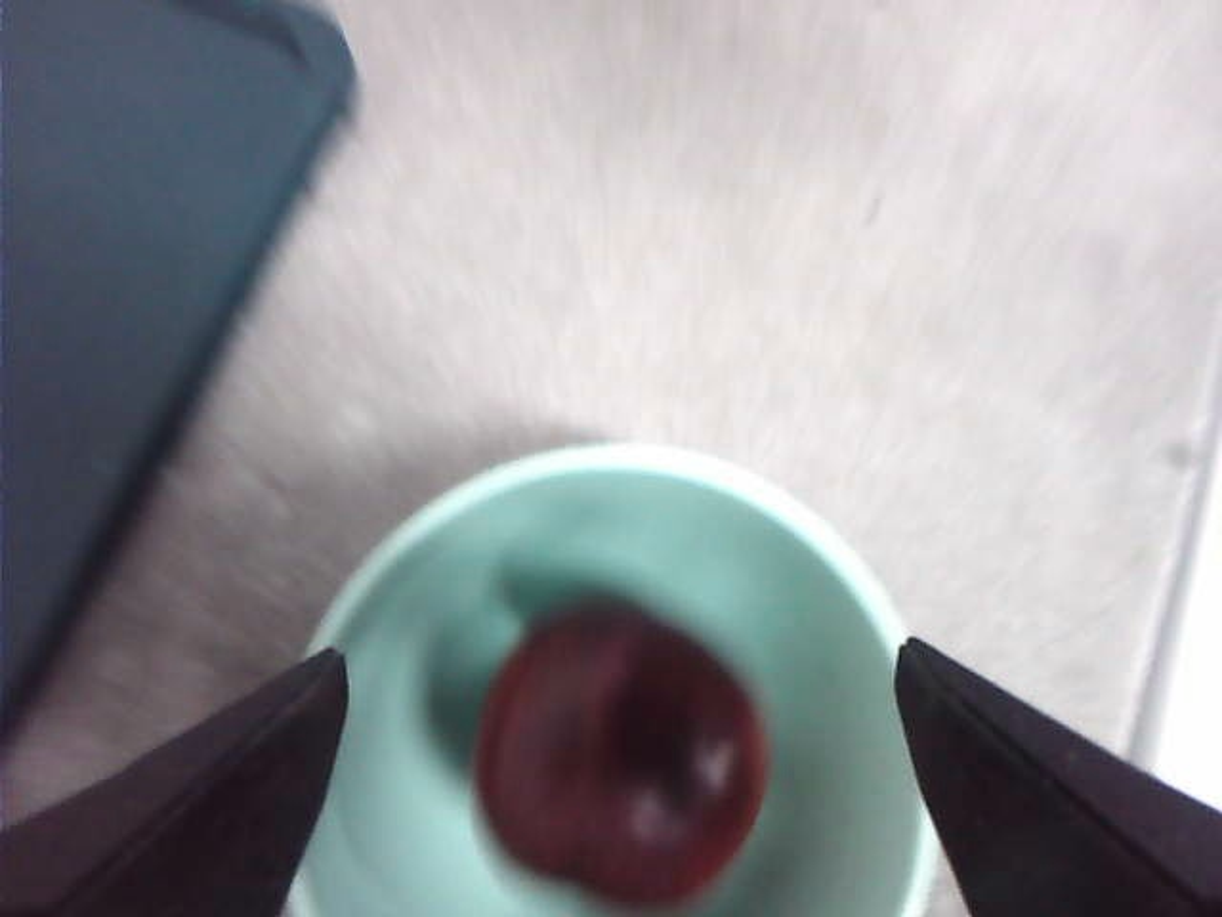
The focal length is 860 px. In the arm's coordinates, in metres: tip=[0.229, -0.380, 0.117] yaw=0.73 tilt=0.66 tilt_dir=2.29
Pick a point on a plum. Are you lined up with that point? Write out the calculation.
Plum: at (623, 755)
Going straight down, the gripper lands at: (629, 683)
Error right in the picture ~ -0.002 m
Error up in the picture ~ -0.013 m
Picture right, in the arm's axes = (cos(yaw), sin(yaw)) = (cos(0.73), sin(0.73)) = (0.745, 0.667)
Picture up, in the arm's axes = (-sin(yaw), cos(yaw)) = (-0.667, 0.745)
Move = error right * picture right + error up * picture up = -0.002 * (0.745, 0.667) + (-0.013) * (-0.667, 0.745) = (0.007, -0.011) m
Target = tip + move = (0.229, -0.380) + (0.007, -0.011) = (0.236, -0.391) m
Length of the move = sqrt(0.007**2 + (-0.011)**2) = 0.013 m
Lined up (within 0.02 m)? 0.013 < 0.02, so yes
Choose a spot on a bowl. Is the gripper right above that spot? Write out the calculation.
Bowl: at (831, 593)
Going straight down, the gripper lands at: (629, 683)
Error right in the picture ~ 0.040 m
Error up in the picture ~ 0.018 m
Picture right, in the arm's axes = (cos(yaw), sin(yaw)) = (cos(0.73), sin(0.73)) = (0.745, 0.667)
Picture up, in the arm's axes = (-sin(yaw), cos(yaw)) = (-0.667, 0.745)
Move = error right * picture right + error up * picture up = 0.040 * (0.745, 0.667) + 0.018 * (-0.667, 0.745) = (0.018, 0.040) m
Target = tip + move = (0.229, -0.380) + (0.018, 0.040) = (0.247, -0.340) m
Length of the move = sqrt(0.018**2 + 0.040**2) = 0.044 m
Lined up (within 0.02 m)? 0.044 >= 0.02, so no
